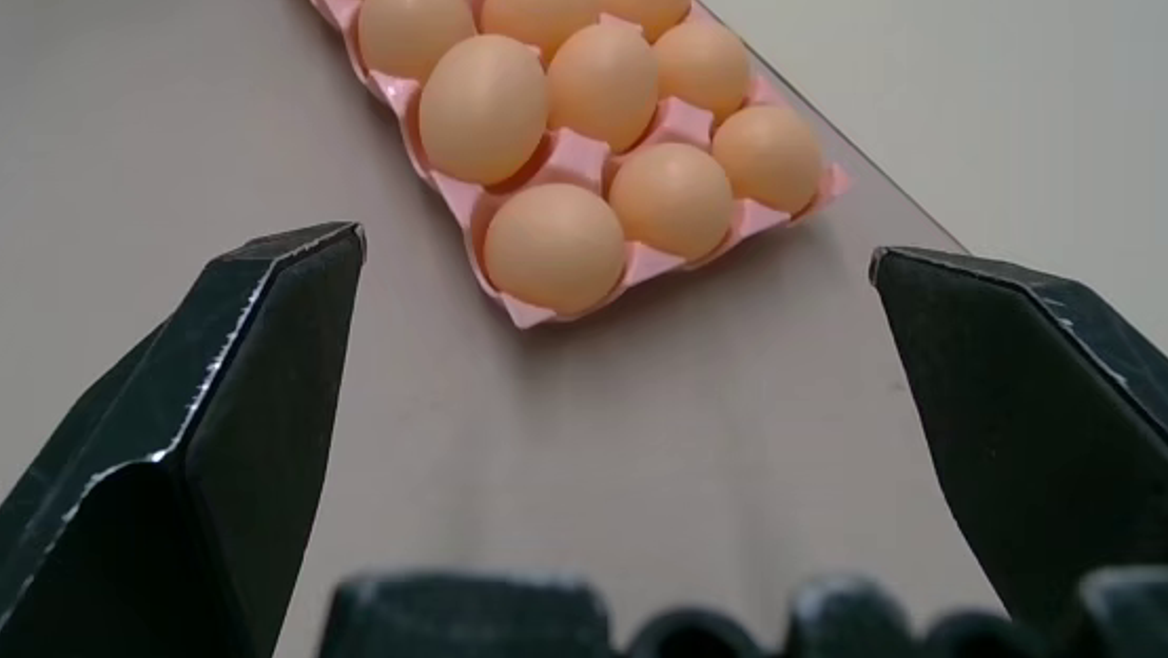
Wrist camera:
the egg at x=553, y=241 width (real) = 42 mm.
the egg at x=553, y=241 distance from viewpoint = 242 mm.
